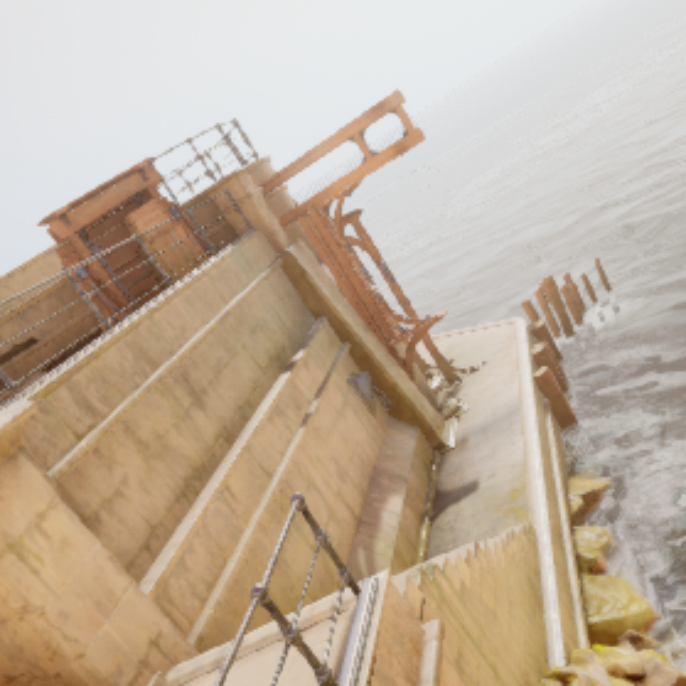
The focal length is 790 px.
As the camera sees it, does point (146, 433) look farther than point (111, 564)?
Yes

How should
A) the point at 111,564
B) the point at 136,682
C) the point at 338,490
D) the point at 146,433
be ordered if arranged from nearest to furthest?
the point at 136,682 → the point at 111,564 → the point at 146,433 → the point at 338,490

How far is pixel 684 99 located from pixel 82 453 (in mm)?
54533

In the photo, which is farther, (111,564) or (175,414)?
(175,414)

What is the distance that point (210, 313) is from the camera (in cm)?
1270

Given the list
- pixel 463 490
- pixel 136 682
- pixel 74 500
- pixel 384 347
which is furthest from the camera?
pixel 384 347

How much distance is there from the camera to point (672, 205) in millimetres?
33094

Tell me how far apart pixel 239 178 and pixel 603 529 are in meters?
9.63

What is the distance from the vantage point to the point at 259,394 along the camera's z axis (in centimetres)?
1269

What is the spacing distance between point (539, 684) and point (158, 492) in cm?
486

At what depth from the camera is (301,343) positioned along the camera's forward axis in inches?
604

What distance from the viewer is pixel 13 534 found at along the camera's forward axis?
625 cm

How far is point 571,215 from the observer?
4254 cm

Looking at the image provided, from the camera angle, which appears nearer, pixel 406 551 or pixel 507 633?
pixel 507 633

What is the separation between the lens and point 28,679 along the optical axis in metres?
6.20

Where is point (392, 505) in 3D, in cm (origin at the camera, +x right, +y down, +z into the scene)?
(90, 294, 1373)

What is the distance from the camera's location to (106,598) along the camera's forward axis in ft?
21.9

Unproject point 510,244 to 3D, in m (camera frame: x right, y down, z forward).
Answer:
(9.53, -5.23, 44.96)

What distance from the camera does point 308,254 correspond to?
17157mm

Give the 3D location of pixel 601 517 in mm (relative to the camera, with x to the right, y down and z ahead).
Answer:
(4970, 3362, 14343)

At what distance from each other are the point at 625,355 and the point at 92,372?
1691 cm

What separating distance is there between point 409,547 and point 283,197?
28.9ft

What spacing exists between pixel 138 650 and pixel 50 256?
15.9 m
